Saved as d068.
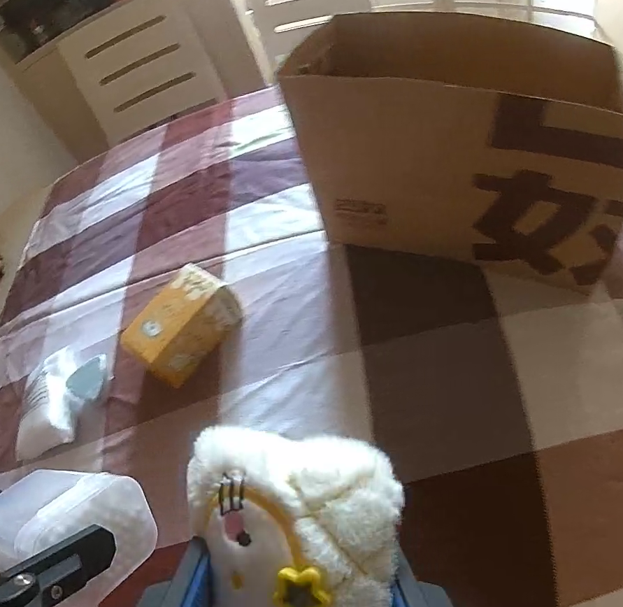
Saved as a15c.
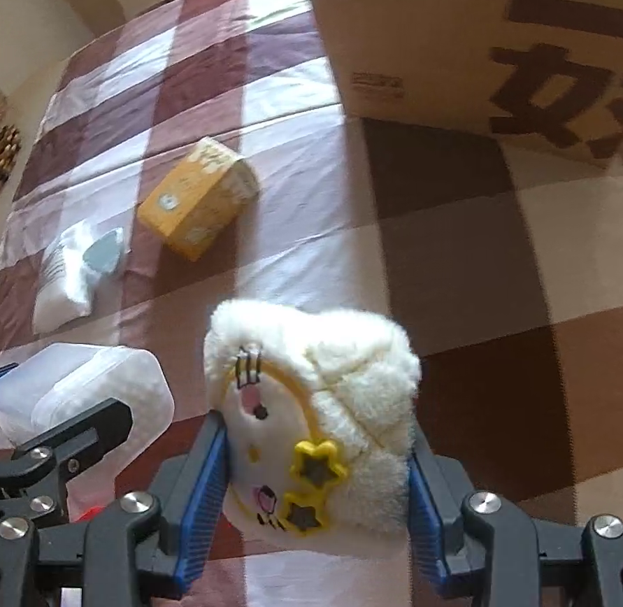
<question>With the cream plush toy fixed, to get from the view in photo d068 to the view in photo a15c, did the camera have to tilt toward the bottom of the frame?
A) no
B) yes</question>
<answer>B</answer>
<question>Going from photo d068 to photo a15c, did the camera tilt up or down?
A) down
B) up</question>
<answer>A</answer>
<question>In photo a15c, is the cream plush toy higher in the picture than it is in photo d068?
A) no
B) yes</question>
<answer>B</answer>
